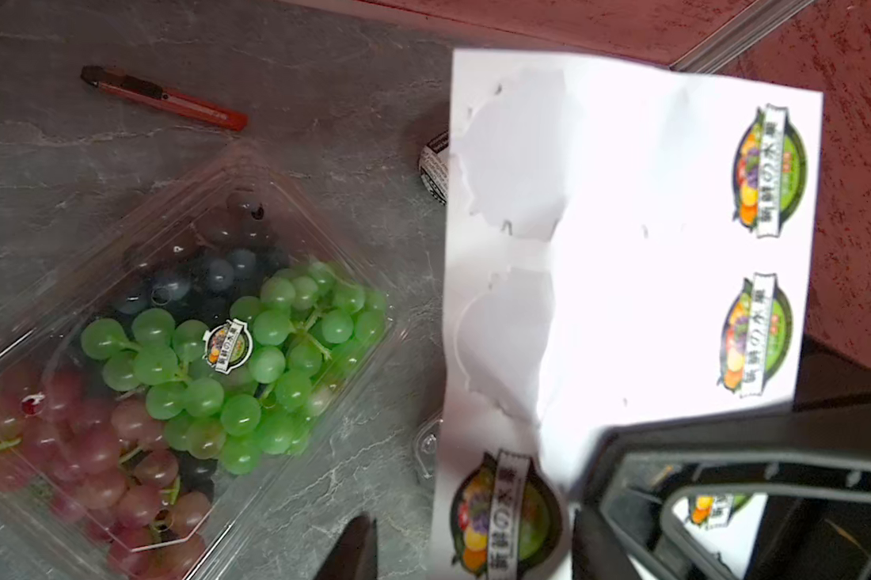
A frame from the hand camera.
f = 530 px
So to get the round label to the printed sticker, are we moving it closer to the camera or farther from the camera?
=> Closer
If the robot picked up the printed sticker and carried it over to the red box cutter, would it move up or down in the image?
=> Up
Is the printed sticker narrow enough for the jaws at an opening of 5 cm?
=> Yes
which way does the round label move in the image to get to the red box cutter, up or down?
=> Up
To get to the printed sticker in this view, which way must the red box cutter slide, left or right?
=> Right
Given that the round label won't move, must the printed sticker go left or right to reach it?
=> Left
